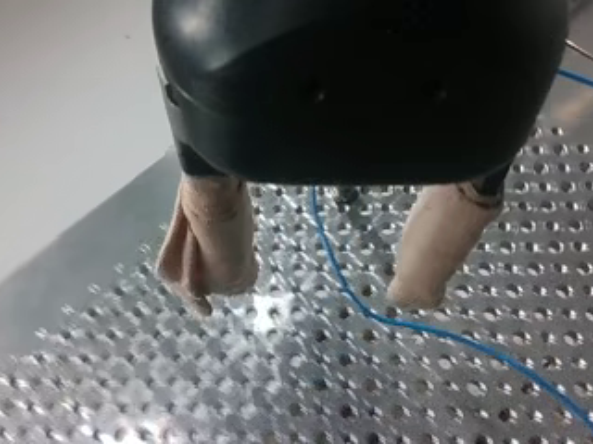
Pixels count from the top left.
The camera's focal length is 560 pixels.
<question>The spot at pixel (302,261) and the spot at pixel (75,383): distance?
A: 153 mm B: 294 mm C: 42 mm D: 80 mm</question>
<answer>A: 153 mm</answer>
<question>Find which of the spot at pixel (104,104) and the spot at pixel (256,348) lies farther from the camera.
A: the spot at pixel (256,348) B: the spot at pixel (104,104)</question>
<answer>B: the spot at pixel (104,104)</answer>
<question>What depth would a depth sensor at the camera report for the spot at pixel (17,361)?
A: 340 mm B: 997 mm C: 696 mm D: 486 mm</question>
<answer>A: 340 mm</answer>
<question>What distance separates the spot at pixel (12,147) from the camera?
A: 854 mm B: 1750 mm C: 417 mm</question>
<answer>C: 417 mm</answer>
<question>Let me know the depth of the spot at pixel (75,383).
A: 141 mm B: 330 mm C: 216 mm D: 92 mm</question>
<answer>B: 330 mm</answer>
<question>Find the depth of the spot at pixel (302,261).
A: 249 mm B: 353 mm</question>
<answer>B: 353 mm</answer>
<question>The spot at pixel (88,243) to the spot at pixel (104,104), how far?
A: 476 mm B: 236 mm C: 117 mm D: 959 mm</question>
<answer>C: 117 mm</answer>
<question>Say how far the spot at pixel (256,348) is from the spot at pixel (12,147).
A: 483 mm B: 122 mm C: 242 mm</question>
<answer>C: 242 mm</answer>
